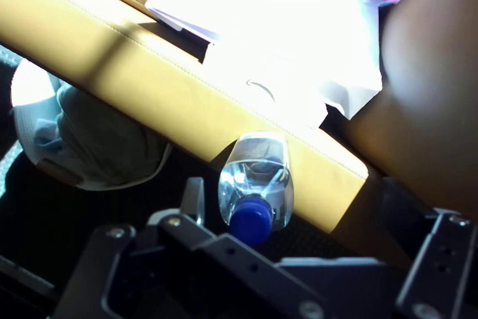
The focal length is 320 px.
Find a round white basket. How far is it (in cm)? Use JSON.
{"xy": [94, 142], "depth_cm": 79.1}
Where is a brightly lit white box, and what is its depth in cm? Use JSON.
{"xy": [293, 57], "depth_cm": 41.8}
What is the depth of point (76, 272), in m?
0.091
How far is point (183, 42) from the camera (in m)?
0.406
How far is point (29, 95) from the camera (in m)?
0.840
